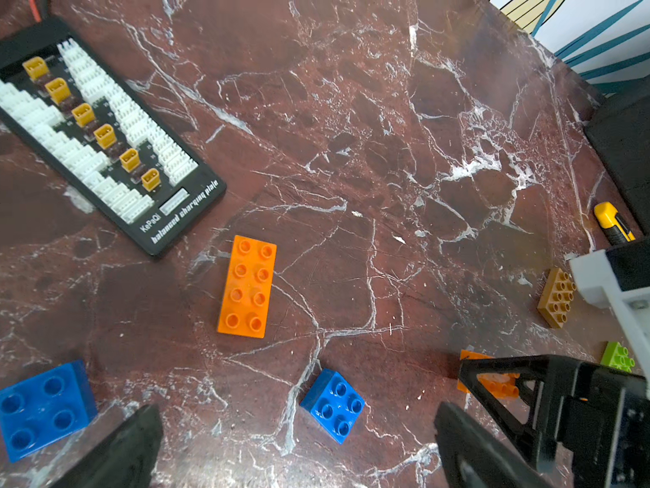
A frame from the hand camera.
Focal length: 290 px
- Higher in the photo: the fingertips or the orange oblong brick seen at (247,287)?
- the orange oblong brick seen at (247,287)
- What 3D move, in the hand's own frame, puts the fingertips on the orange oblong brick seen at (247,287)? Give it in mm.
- left 34 millimeters, down 20 millimeters and forward 105 millimeters
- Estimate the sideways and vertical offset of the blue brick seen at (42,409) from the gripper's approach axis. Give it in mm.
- left 123 millimeters and down 37 millimeters
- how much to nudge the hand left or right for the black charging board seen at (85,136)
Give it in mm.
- left 127 millimeters
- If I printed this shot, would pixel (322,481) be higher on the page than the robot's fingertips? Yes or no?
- no
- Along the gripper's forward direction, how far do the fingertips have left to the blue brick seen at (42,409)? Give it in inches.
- 1.1 inches
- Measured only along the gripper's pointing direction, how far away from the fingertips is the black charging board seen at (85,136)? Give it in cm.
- 12.1 centimeters
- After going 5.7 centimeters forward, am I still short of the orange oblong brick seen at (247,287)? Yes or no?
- yes
